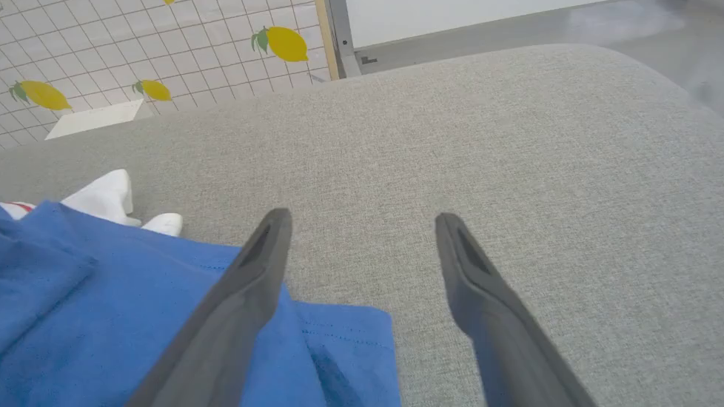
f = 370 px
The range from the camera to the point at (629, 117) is 28.6 centimetres.
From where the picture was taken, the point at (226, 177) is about 27.8 centimetres away.
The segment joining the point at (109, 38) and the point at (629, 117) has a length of 89.7 centimetres.
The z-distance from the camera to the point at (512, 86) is 32.5 centimetres.
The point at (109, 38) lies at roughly 71.9 centimetres from the camera.
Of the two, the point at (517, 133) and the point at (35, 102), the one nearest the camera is the point at (517, 133).
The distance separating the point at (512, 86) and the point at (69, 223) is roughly 33.6 centimetres.
